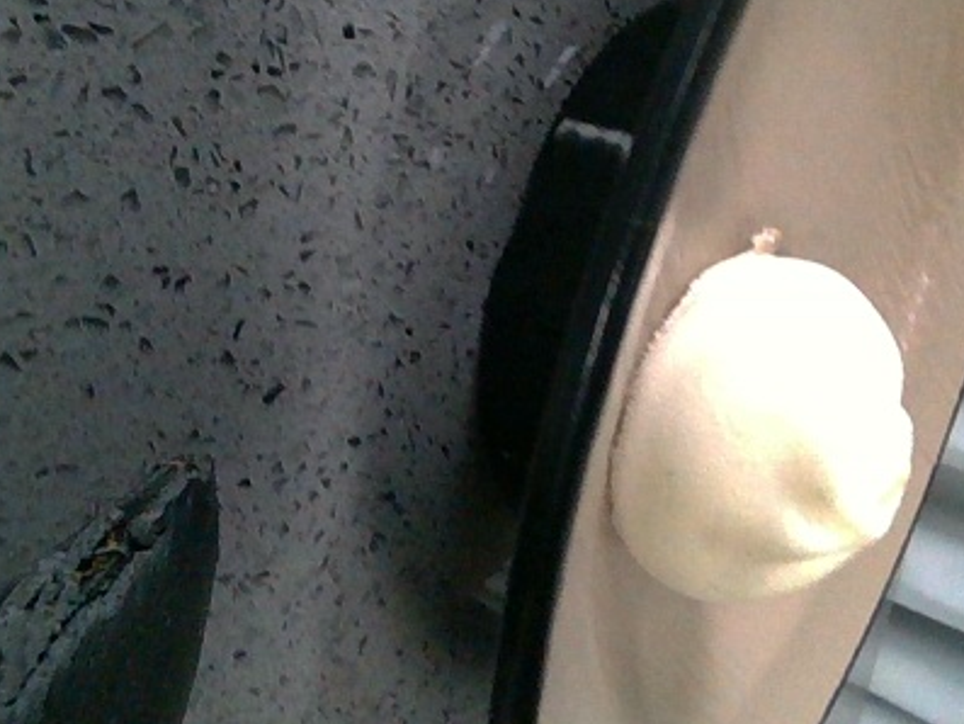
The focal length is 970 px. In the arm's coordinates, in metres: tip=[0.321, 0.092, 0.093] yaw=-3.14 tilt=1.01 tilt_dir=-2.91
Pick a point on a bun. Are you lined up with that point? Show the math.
Bun: pixel (768, 419)
Going straight down, the gripper lands at: (285, 384)
Gap right in the picture ≈ 0.045 m
Gap up in the picture ≈ -0.009 m
Picture right, in the arm's axes = (cos(yaw), sin(yaw)) = (cos(-3.14), sin(-3.14)) = (-1.000, -0.002)
Picture up, in the arm's axes = (-sin(yaw), cos(yaw)) = (0.002, -1.000)
Move = gap right * picture right + gap up * picture up = 0.045 * (-1.000, -0.002) + (-0.009) * (0.002, -1.000) = (-0.045, 0.009) m
Goal = tip + move = (0.321, 0.092) + (-0.045, 0.009) = (0.276, 0.101) m
Length of the move = sqrt((-0.045)^2 + 0.009^2) = 0.046 m
Lined up (within 0.02 m)? 0.046 >= 0.02, so no
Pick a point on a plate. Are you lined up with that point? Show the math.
Plate: pixel (877, 42)
Going straight down, the gripper lands at: (285, 384)
Gap right in the picture ≈ 0.136 m
Gap up in the picture ≈ 0.036 m
Picture right, in the arm's axes = (cos(yaw), sin(yaw)) = (cos(-3.14), sin(-3.14)) = (-1.000, -0.002)
Picture up, in the arm's axes = (-sin(yaw), cos(yaw)) = (0.002, -1.000)
Move = gap right * picture right + gap up * picture up = 0.136 * (-1.000, -0.002) + 0.036 * (0.002, -1.000) = (-0.136, -0.036) m
Goal = tip + move = (0.321, 0.092) + (-0.136, -0.036) = (0.185, 0.056) m
Length of the move = sqrt((-0.136)^2 + (-0.036)^2) = 0.141 m
Lined up (within 0.02 m)? 0.141 >= 0.02, so no
